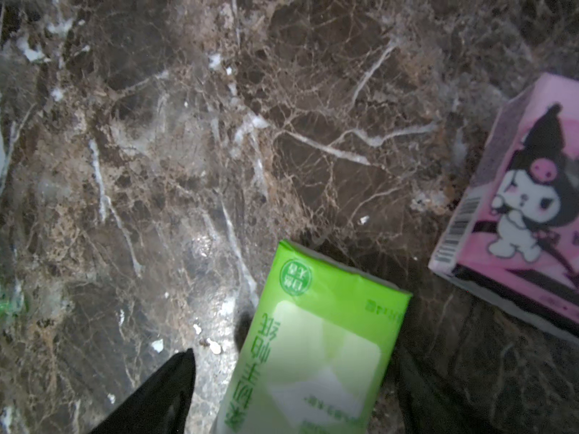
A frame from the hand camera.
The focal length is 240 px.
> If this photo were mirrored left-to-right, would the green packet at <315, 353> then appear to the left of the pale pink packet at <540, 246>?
no
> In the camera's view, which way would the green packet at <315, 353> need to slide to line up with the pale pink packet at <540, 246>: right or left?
right
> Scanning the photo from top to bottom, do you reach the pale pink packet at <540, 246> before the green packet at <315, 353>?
yes
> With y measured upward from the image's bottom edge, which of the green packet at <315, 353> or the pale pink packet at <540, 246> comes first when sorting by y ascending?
the green packet
